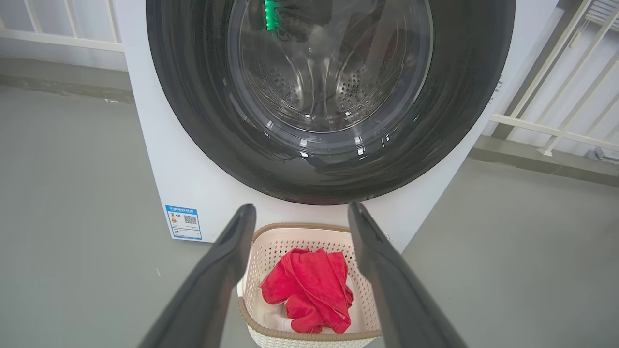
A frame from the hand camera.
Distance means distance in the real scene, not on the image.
Next, the distance between point <475, 289> and point <491, 177>. Approx. 78.6 cm.
I'd like to know which is nearer the camera: point <475, 289> or point <346, 45>. Point <346, 45>.
Can you tell me whether point <316, 309> or point <290, 19> is closer to the camera? Point <290, 19>.
What's the distance from my viewpoint to point <491, 177>? Approx. 117.3 cm.
